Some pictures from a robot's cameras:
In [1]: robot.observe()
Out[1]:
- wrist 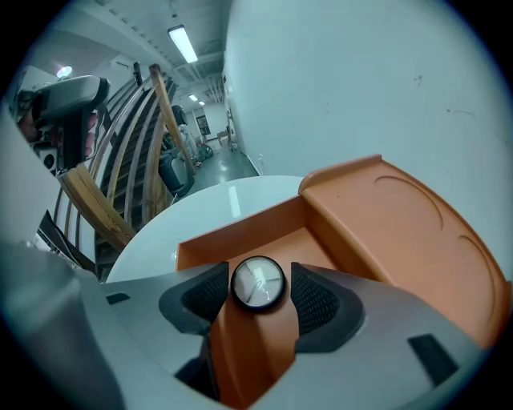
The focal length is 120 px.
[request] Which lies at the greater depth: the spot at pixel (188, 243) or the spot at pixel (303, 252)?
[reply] the spot at pixel (303, 252)
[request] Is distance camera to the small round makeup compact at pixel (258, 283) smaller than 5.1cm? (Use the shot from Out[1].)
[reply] no
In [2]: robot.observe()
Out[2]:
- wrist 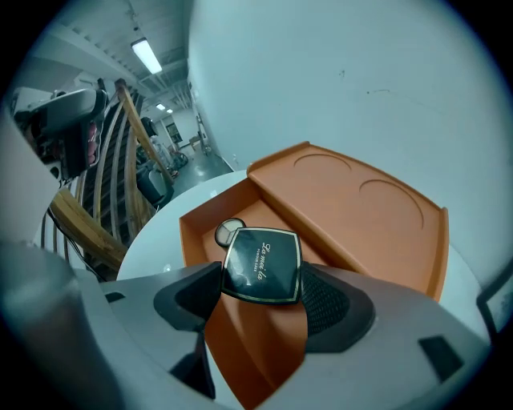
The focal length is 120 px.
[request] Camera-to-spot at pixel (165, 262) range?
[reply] about 18cm
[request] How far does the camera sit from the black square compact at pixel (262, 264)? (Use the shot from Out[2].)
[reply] about 9cm
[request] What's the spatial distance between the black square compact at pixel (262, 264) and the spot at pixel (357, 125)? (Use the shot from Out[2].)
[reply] about 31cm
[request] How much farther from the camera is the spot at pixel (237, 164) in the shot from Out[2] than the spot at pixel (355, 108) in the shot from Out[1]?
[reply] 119cm
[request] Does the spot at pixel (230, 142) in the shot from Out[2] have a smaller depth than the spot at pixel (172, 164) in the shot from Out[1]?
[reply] yes
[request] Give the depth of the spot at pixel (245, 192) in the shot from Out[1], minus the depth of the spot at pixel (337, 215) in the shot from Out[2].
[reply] 15cm
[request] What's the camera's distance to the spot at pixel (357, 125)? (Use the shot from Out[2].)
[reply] about 18cm
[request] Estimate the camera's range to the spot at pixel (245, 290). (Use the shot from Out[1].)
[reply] about 9cm
